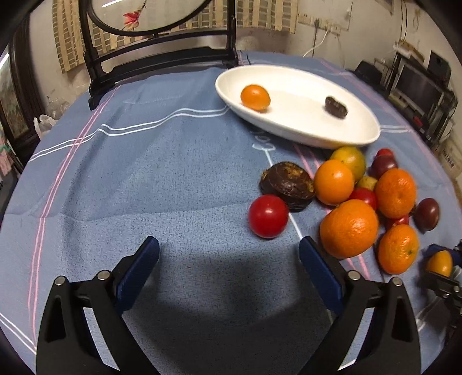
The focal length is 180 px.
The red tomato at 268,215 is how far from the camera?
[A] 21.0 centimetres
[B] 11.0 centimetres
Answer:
B
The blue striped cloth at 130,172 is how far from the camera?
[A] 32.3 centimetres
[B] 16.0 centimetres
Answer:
B
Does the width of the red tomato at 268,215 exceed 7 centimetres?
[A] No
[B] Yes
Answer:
A
